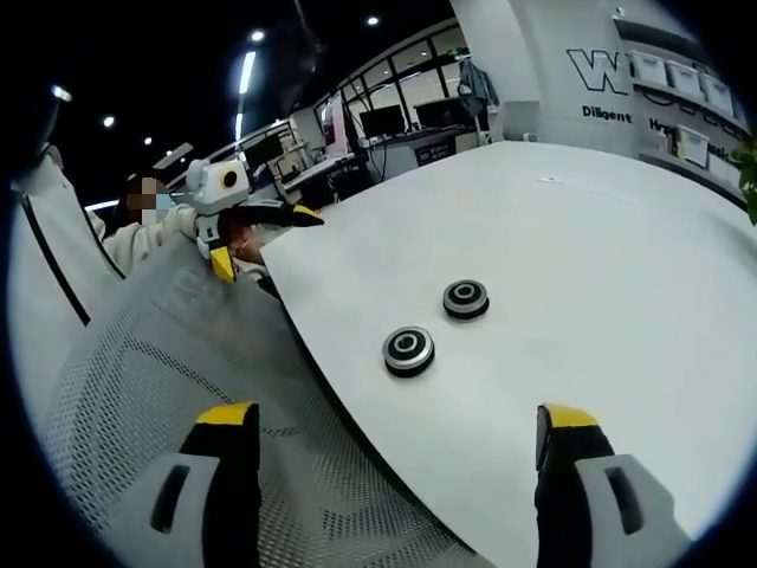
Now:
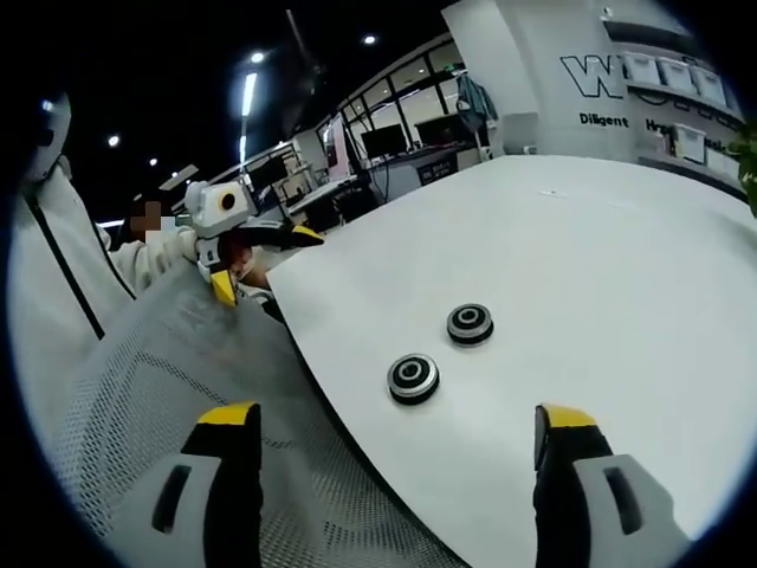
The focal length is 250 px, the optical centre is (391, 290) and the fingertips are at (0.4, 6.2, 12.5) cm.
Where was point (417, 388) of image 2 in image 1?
[412, 360]
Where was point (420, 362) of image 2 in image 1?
[416, 335]
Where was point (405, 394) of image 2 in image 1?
[399, 366]
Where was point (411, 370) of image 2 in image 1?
[406, 343]
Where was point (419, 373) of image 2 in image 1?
[414, 345]
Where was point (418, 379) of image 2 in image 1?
[413, 351]
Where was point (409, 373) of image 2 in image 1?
[405, 345]
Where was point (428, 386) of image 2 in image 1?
[423, 359]
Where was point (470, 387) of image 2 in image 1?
[464, 363]
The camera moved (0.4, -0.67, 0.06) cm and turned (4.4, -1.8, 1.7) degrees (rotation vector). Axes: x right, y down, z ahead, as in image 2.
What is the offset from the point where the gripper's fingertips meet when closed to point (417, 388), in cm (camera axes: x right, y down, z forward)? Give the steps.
Same point in image 1: (412, 360)
Lens distortion: small
Without the rotation = (412, 360) rotated by (-4.4, 1.8, -1.7) degrees = (423, 381)
Parallax in y = 381 - 388 = -7 px, too small to triangulate
Estimated depth: about 18.2 cm
Right of the camera: about 2.0 cm
Down from the camera: about 7.5 cm
Offset = (right, down, depth) - fingertips = (2.0, 7.5, 18.2) - (0.4, 6.2, 12.5) = (1.6, 1.3, 5.7) cm
Is that point where the fingertips would close? no
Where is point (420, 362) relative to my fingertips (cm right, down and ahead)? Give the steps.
Same point in image 1: (416, 335)
Lens distortion: small
Without the rotation = (416, 335) rotated by (-4.4, 1.8, -1.7) degrees = (426, 354)
Parallax in y = 354 - 362 = -8 px, too small to triangulate
Estimated depth: about 20.0 cm
Right of the camera: about 2.4 cm
Down from the camera: about 6.0 cm
Offset = (right, down, depth) - fingertips = (2.4, 6.0, 20.0) - (0.4, 6.2, 12.5) = (2.0, -0.2, 7.5) cm
Is that point where the fingertips would close? no
